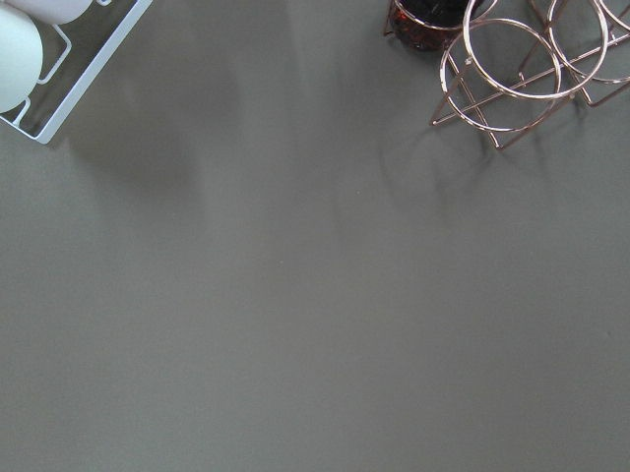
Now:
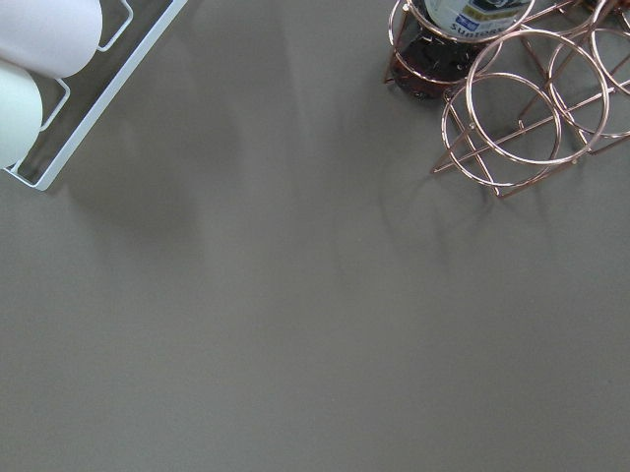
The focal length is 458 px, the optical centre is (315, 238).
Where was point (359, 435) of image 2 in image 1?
[358, 384]
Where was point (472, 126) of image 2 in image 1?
[469, 61]
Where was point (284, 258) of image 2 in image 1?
[284, 209]
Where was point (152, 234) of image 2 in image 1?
[152, 186]
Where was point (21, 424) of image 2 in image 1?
[23, 372]
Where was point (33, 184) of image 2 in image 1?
[34, 136]
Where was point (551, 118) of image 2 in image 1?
[552, 69]
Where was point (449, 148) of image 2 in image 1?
[447, 92]
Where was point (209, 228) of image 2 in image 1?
[208, 180]
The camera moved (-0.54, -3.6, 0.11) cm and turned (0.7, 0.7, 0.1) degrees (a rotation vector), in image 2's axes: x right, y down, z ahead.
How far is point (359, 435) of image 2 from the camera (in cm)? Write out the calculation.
In image 1: (358, 384)
Lens distortion: small
With the camera's turn undone = (358, 384) rotated by (-0.7, -0.7, -0.1) degrees = (353, 390)
Disparity in y = 390 - 435 = -45 px
Pixels from centre = 390 - 238 = 152 px
Depth = (focal length * move down - pixels from centre * move ahead) / disparity = (458 * (-3.6) - 152 * 0.11) / (-45) = (-1648.8 - 16.72) / (-45) = -1665.52 / (-45) = 37.0 cm
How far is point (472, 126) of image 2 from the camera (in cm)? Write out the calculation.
In image 1: (469, 61)
Lens distortion: small
With the camera's turn undone = (469, 61) rotated by (-0.7, -0.7, -0.1) degrees = (462, 68)
Disparity in y = 68 - 126 = -58 px
Pixels from centre = 68 - 238 = -170 px
Depth = (focal length * move down - pixels from centre * move ahead) / disparity = (458 * (-3.6) - (-170) * 0.11) / (-58) = (-1648.8 - (-18.7)) / (-58) = -1630.1 / (-58) = 28.1 cm
